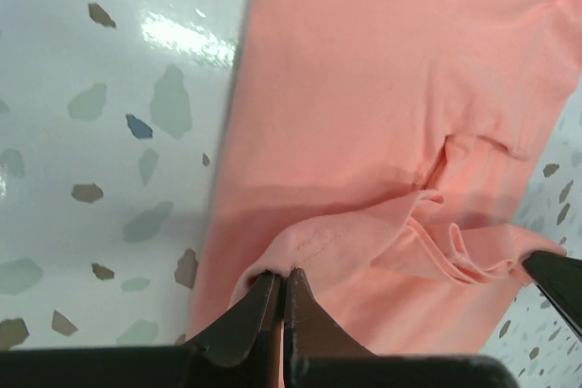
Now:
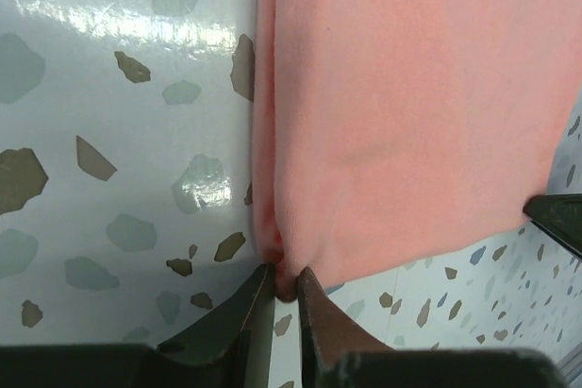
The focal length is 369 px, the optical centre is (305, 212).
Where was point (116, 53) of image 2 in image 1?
[93, 264]
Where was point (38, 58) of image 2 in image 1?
[40, 269]
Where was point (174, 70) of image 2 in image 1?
[132, 271]
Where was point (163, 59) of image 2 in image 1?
[125, 266]
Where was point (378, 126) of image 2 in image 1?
hidden
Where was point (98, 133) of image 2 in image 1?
[70, 309]
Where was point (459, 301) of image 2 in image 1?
out of view
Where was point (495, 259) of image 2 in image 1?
out of view
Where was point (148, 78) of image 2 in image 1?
[112, 277]
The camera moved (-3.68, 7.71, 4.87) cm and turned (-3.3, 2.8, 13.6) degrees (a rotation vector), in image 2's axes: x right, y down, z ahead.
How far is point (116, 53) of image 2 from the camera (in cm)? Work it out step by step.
Match in image 1: (93, 264)
Lens distortion: small
With the camera's turn undone = (93, 264) rotated by (3.3, -2.8, -13.6) degrees = (87, 295)
Parallax in y = 295 - 53 = 242 px
Pixels from centre = 295 - 212 = 83 px
Depth = (focal length · move down - pixels from centre · move ahead) / parallax = (369 · 7.71 - 83 · 4.87) / 242 = (2844.99 - 404.21) / 242 = 2440.78 / 242 = 10.1 cm
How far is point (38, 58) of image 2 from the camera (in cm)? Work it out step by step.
Match in image 1: (40, 269)
Lens distortion: small
With the camera's turn undone = (40, 269) rotated by (3.3, -2.8, -13.6) degrees = (34, 313)
Parallax in y = 313 - 58 = 255 px
Pixels from centre = 313 - 212 = 101 px
Depth = (focal length · move down - pixels from centre · move ahead) / parallax = (369 · 7.71 - 101 · 4.87) / 255 = (2844.99 - 491.87) / 255 = 2353.12 / 255 = 9.2 cm
